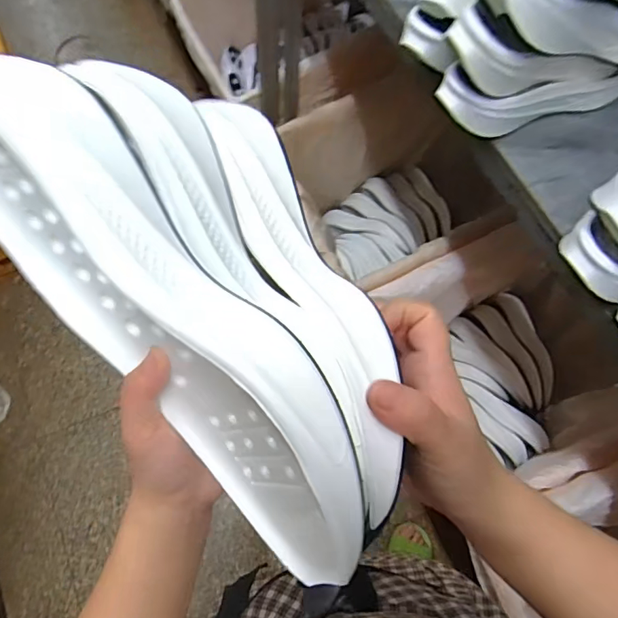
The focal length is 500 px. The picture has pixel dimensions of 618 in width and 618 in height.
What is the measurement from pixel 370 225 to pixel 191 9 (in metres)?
0.810

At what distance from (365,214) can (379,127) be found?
24.7 cm

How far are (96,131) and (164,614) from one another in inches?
11.03

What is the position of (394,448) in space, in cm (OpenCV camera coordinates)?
(4.1, 6.8, 23.7)

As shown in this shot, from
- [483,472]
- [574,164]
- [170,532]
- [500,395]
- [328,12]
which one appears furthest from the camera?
[328,12]

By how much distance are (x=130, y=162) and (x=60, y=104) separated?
0.117ft

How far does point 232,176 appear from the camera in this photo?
308 millimetres

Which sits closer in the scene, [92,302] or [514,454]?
[92,302]

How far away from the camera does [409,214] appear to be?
4.667 ft

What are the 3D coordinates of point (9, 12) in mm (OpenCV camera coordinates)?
(-1251, -1208, 2173)

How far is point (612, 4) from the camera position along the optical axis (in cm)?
50.8

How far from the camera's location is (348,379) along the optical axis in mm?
245

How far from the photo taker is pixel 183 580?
0.301 metres

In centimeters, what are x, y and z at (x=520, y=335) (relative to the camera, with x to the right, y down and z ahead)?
(50.0, 7.4, 123.0)

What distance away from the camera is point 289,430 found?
0.665 ft

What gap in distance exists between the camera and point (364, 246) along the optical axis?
1.412 metres

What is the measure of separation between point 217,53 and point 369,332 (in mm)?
1618

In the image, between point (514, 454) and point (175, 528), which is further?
point (514, 454)

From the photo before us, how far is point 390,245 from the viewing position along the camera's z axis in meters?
1.393

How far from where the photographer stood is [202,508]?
304 millimetres

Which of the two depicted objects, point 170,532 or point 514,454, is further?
point 514,454

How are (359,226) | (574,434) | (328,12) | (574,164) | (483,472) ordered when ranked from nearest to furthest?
(483,472), (574,164), (574,434), (359,226), (328,12)

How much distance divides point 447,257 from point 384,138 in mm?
607
